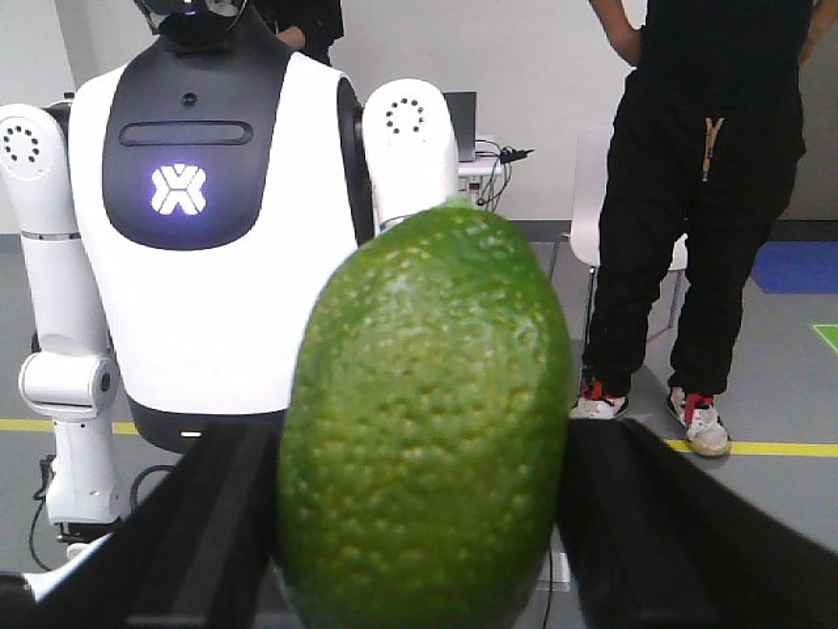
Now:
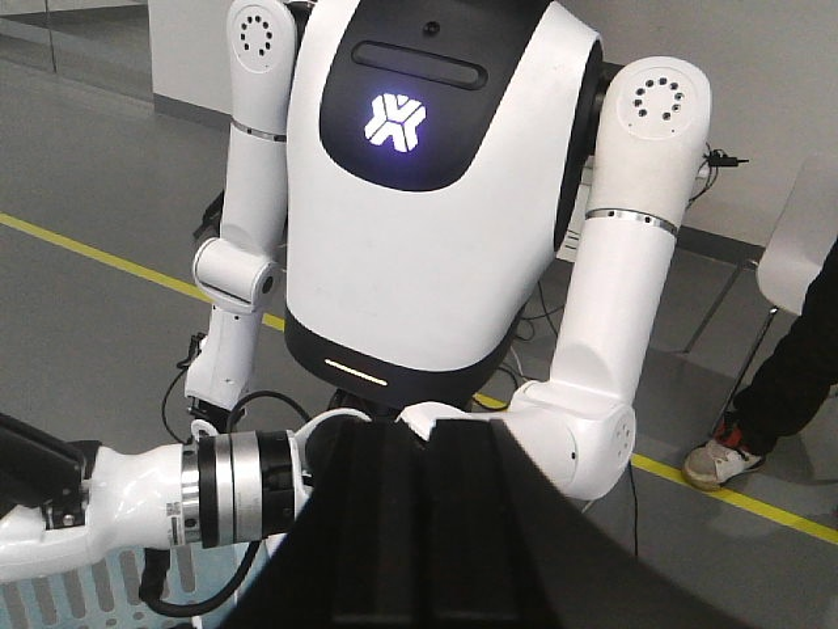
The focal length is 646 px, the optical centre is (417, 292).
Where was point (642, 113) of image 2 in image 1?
[396, 131]
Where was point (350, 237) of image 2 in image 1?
[168, 307]
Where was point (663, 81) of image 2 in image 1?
[404, 101]
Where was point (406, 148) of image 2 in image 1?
[196, 210]
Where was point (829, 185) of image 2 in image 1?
[602, 153]
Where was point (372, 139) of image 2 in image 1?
[161, 210]
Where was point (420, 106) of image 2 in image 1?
[198, 169]
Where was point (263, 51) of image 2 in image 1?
[33, 158]
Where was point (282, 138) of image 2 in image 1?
[76, 235]
